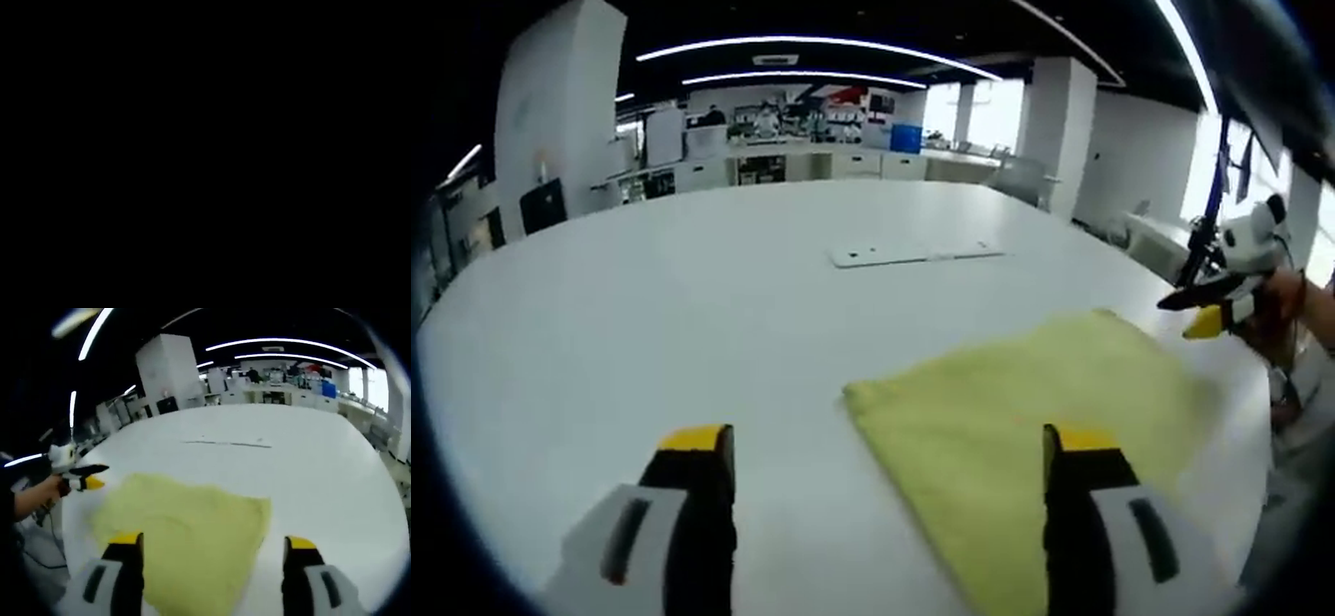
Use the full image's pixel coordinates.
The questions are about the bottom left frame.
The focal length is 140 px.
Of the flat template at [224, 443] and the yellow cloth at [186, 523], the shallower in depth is the yellow cloth.
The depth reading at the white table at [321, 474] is twenty-one centimetres.
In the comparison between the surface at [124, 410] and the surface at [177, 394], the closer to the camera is the surface at [177, 394].
